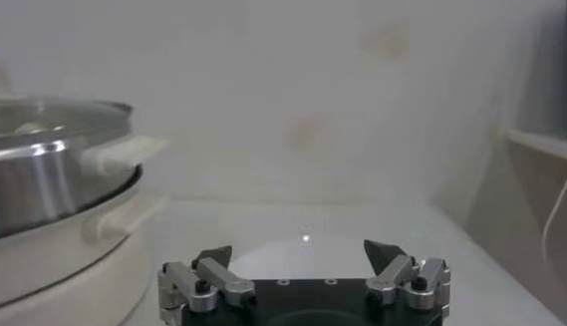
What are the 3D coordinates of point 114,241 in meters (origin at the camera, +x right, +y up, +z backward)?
(-0.166, -0.077, -0.319)

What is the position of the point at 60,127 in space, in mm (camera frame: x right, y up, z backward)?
(-188, 30, -276)

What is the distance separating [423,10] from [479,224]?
467 millimetres

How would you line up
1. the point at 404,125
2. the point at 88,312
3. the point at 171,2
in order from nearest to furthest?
the point at 88,312, the point at 171,2, the point at 404,125

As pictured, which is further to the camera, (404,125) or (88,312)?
(404,125)

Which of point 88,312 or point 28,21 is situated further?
point 28,21

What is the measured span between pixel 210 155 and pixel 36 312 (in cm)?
41.3

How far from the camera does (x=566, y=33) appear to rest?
575 mm

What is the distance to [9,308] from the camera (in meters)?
0.254

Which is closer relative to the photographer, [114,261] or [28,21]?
[114,261]

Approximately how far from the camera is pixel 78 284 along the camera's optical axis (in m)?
0.291

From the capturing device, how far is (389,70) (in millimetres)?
619

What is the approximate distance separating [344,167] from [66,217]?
1.655 feet

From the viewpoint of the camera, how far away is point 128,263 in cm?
34.8

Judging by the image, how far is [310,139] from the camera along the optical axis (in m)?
0.651

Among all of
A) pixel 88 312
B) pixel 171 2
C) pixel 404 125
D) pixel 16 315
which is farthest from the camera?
pixel 404 125

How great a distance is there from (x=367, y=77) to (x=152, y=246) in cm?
47.6

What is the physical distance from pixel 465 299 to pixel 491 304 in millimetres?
28

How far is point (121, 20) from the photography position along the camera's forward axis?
58.0cm

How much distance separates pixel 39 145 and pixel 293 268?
31.9cm

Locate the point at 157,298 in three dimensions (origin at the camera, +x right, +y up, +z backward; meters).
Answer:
(-0.152, -0.164, -0.392)

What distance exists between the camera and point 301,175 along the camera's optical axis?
67.1cm

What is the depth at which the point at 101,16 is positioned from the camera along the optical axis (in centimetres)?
57.7
